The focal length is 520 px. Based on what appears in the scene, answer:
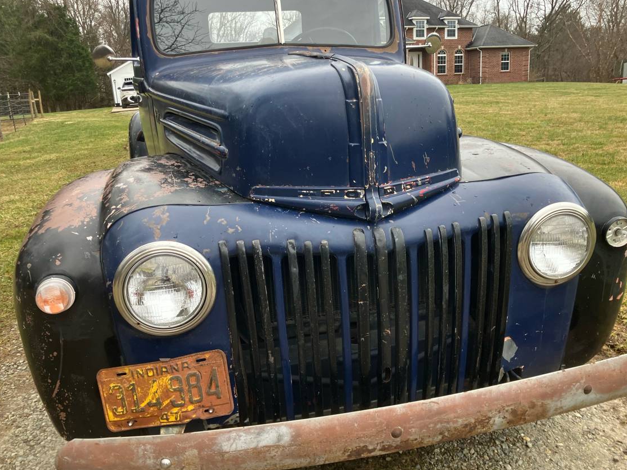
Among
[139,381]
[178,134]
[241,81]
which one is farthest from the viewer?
[178,134]

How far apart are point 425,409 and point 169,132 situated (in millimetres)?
2074

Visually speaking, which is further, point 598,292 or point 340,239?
point 598,292

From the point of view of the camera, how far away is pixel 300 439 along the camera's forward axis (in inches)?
57.2

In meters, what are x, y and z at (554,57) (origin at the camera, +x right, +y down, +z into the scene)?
(23.41, -17.28, 50.09)

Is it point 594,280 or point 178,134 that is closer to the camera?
point 594,280

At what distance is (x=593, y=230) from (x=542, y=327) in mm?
406

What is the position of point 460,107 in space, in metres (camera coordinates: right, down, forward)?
(5.74, -4.95, 20.09)

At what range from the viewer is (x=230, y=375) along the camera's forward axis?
1.75m

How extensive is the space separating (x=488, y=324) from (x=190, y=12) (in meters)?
2.30

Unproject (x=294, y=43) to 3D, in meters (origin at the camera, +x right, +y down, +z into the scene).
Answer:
(-0.10, -1.05, 2.85)

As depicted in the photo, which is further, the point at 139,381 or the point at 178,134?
the point at 178,134

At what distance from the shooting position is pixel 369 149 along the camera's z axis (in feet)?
5.85

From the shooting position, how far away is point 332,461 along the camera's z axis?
1.48 meters

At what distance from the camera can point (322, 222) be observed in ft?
5.71

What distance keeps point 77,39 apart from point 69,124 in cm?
1838

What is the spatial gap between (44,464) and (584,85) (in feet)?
112

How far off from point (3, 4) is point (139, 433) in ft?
130

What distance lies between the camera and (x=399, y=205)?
180 cm

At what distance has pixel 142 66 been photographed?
3.15m

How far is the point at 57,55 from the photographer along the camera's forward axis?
35852 mm

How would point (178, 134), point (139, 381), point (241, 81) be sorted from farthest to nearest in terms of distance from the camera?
1. point (178, 134)
2. point (241, 81)
3. point (139, 381)

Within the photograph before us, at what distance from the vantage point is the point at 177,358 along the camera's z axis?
168 cm
